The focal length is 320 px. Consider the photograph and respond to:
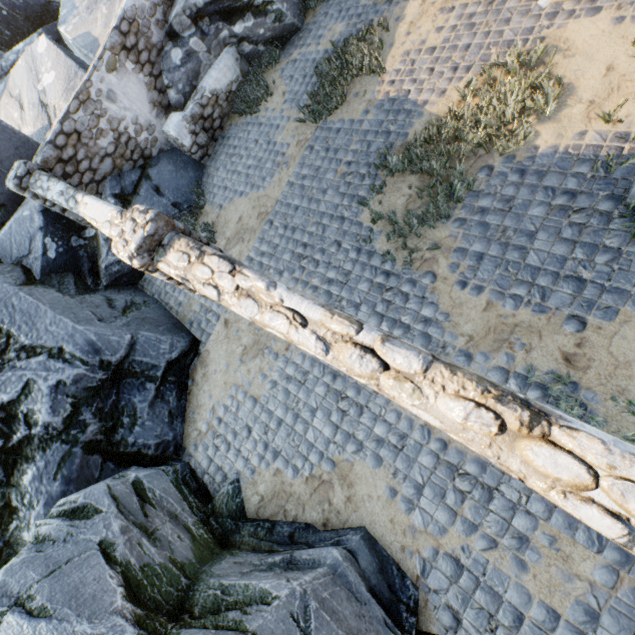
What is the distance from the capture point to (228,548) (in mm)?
5226

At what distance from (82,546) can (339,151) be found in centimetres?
798

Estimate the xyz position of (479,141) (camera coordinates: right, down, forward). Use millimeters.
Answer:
(2713, -2947, 5393)

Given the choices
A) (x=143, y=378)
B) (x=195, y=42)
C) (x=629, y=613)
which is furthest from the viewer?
(x=195, y=42)

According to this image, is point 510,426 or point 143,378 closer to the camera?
point 510,426

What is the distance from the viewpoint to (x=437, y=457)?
4.50 metres

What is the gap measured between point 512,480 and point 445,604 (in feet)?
5.77

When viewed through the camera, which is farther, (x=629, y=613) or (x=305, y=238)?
(x=305, y=238)

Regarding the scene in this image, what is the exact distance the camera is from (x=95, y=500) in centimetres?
457

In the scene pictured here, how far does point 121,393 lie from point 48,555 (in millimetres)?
2861

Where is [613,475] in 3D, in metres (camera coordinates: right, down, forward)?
(1.36, 0.73, 1.48)

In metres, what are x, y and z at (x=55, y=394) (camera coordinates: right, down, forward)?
(-4.56, 1.33, 5.56)

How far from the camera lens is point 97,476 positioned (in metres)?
5.82

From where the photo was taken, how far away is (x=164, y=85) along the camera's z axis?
8.78 m

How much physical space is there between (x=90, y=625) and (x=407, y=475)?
156 inches

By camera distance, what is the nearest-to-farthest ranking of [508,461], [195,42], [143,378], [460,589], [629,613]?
[508,461] < [629,613] < [460,589] < [143,378] < [195,42]

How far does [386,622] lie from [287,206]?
286 inches

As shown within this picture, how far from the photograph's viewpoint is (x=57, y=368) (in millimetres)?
5631

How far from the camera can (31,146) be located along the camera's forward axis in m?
9.10

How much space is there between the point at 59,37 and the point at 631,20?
1639cm

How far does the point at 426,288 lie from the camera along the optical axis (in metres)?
5.25

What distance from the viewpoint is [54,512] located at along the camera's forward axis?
4.55m

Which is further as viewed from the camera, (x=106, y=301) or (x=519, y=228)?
(x=106, y=301)
